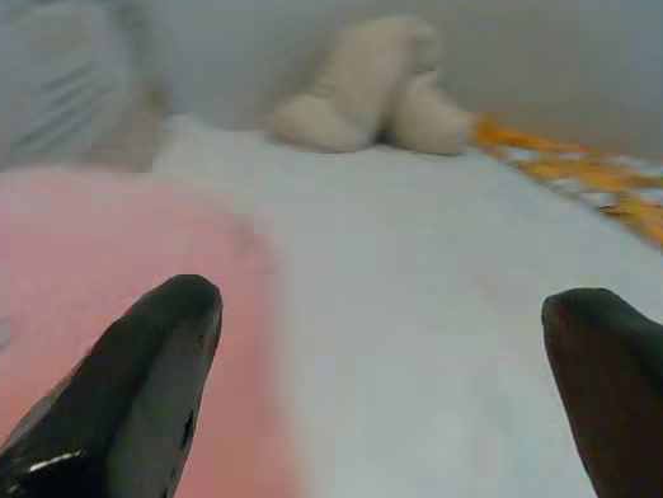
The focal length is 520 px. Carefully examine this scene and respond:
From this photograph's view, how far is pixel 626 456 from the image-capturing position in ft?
0.239

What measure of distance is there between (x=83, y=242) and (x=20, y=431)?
0.272 meters

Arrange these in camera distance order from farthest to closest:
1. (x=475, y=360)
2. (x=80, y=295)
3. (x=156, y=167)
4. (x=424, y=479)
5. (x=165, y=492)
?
(x=156, y=167), (x=475, y=360), (x=424, y=479), (x=80, y=295), (x=165, y=492)

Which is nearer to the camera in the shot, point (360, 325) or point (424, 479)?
point (424, 479)

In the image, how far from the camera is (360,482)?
1.103ft

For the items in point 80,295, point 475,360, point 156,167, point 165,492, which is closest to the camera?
point 165,492

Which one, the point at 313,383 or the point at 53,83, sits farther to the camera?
the point at 53,83

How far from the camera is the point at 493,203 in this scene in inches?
35.61

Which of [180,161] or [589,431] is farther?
[180,161]

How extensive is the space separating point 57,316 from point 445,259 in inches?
19.96

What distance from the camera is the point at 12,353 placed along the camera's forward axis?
226 mm

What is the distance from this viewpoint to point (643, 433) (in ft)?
0.227

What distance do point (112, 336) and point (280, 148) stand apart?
1013 mm

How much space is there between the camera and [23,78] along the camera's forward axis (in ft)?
1.616

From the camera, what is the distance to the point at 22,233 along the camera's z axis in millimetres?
297

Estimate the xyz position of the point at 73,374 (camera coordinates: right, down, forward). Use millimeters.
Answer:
(-34, 16, 68)

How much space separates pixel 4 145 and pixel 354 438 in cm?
37.5

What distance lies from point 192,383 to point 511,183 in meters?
1.032

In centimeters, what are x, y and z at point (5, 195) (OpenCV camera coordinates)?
(-20.6, -3.4, 32.9)

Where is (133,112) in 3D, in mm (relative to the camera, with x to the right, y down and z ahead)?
(-346, -240, 914)

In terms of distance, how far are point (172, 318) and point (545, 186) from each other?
3.507 feet

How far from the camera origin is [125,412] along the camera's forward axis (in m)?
0.062

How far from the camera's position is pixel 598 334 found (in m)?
0.081
